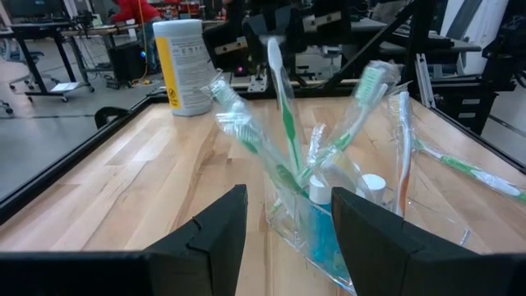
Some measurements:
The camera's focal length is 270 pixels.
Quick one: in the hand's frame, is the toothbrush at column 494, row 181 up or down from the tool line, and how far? The gripper should go 108 mm down.
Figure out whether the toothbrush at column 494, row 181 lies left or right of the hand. Right, I think.
